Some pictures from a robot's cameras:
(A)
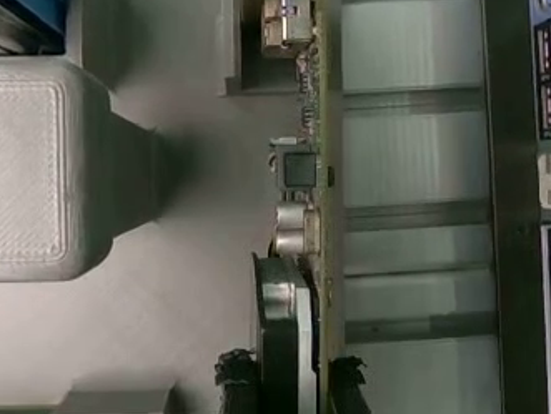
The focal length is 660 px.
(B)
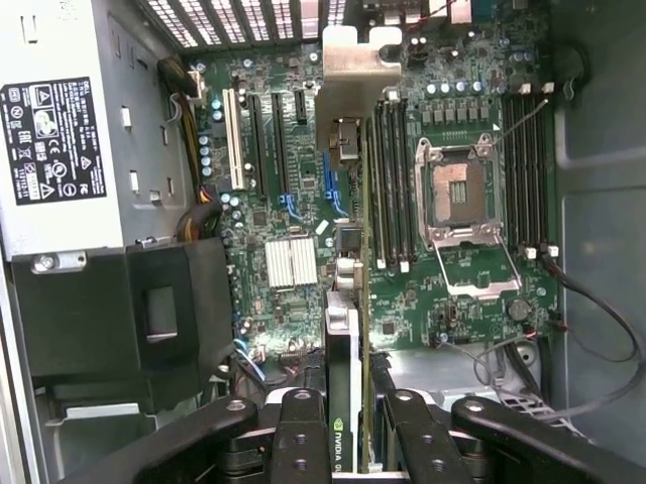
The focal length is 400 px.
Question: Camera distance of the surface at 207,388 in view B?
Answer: 326 mm

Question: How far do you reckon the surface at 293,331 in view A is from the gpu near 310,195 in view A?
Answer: 33 mm

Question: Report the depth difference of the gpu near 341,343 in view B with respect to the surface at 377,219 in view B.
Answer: -228 mm

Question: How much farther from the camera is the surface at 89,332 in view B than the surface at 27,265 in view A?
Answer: 141 mm

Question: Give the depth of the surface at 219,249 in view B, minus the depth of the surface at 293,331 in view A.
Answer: 188 mm

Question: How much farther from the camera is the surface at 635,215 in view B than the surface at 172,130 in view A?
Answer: 58 mm

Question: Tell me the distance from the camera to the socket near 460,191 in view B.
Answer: 363 mm

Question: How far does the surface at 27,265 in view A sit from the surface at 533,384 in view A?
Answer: 189 mm

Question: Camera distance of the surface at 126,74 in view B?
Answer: 246 mm

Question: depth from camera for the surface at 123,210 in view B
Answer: 226 mm

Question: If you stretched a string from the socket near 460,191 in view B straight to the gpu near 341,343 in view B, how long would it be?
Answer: 273 mm

